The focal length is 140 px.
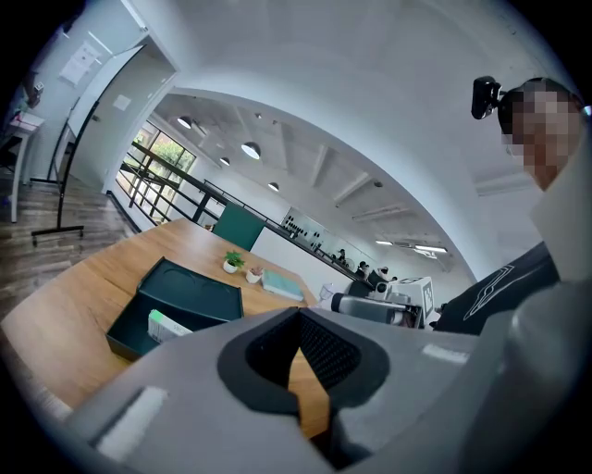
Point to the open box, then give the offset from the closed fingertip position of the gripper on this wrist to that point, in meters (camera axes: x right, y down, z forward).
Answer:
(190, 297), offset (-0.254, 0.086, 0.150)

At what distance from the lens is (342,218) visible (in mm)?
6215

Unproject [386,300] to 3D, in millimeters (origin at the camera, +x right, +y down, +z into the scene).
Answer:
(144, 103, 193)

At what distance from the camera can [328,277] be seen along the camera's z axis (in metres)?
1.255

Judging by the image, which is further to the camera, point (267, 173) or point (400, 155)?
point (267, 173)

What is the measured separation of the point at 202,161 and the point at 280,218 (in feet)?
15.976

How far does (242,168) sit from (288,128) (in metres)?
3.251

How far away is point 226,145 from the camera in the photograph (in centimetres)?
466.0

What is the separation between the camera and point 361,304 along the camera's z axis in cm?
15.7

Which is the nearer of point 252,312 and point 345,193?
point 252,312

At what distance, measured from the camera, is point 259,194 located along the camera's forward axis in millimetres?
6109

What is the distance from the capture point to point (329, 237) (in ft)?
21.716

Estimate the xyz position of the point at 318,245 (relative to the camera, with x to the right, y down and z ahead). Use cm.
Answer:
(103.3, 42.5, 668.5)

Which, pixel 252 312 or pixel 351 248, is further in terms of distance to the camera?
pixel 351 248

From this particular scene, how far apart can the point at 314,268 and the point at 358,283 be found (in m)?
0.436

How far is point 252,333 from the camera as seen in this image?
2.60 inches

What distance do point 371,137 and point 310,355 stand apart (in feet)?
6.113

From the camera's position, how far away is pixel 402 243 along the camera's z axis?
4.656 m

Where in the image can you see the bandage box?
[165, 327]
